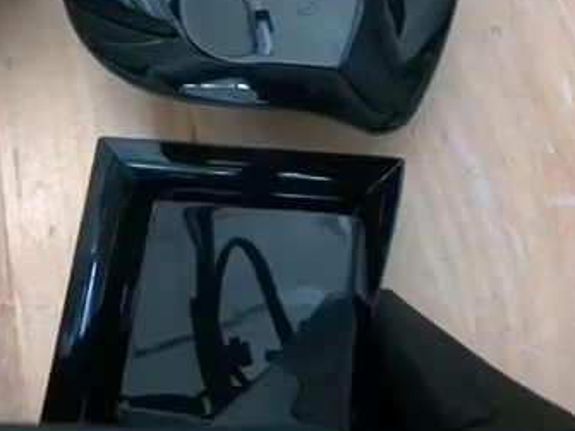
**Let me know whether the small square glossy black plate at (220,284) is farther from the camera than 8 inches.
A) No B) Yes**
A) No

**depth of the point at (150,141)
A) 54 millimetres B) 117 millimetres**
B) 117 millimetres

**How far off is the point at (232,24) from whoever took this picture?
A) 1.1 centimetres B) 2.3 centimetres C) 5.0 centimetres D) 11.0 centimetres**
D) 11.0 centimetres

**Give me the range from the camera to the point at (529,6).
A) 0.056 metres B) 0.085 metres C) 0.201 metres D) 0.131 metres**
D) 0.131 metres

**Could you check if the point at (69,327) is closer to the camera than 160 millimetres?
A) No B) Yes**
B) Yes

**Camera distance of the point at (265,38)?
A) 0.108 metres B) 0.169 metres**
A) 0.108 metres

